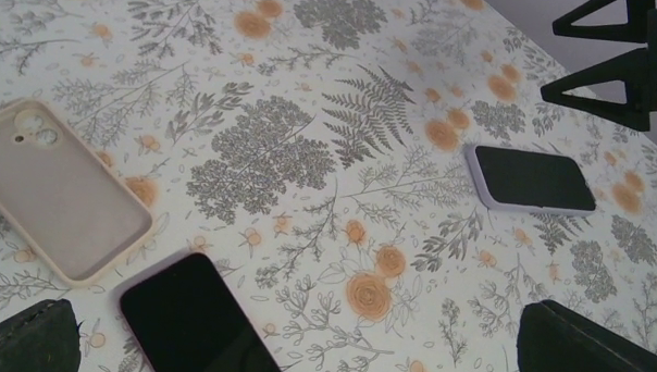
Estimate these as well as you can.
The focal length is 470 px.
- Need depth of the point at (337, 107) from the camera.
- 486 millimeters
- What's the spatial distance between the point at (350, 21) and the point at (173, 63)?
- 234 millimeters
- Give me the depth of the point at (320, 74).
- 500 millimeters
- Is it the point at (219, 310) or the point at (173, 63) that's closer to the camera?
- the point at (219, 310)
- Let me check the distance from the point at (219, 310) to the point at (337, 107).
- 244 millimeters
